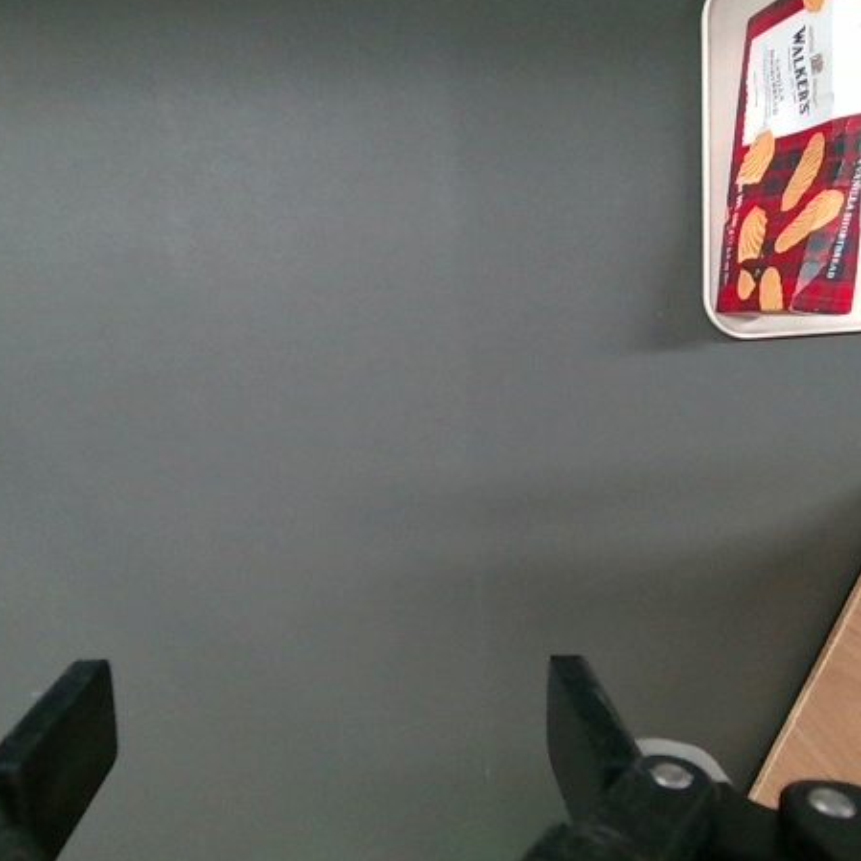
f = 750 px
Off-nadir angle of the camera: 11°
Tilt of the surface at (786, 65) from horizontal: 86°
